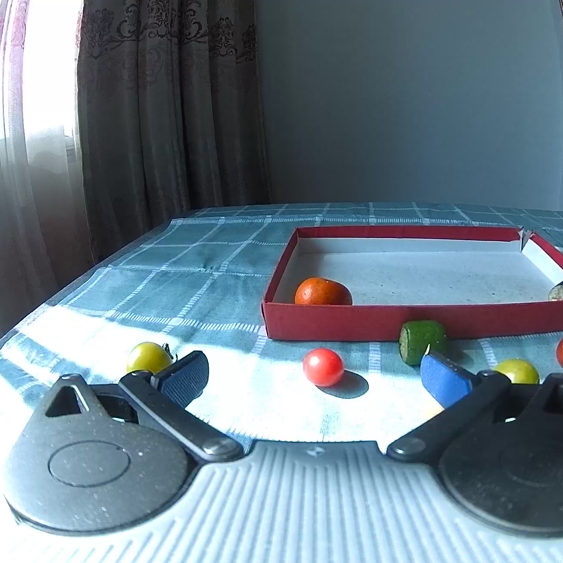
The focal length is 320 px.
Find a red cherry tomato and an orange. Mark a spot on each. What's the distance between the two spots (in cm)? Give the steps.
Red cherry tomato: pixel (322, 364), depth ~ 20.2 cm
Orange: pixel (315, 290), depth ~ 24.5 cm
Gap across the image ~ 4.6 cm
Depth gap = 24.5 - 20.2 = 4.3 cm
Total distance = sqrt(gap across the image**2 + depth gap**2) = sqrt(4.6**2 + 4.3**2) = 6.3 cm
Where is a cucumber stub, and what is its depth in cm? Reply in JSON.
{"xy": [421, 337], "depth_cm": 21.0}
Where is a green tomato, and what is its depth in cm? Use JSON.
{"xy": [519, 370], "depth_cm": 16.3}
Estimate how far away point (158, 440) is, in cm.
5.8
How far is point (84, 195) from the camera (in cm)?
60.2
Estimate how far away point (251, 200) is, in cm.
133.9
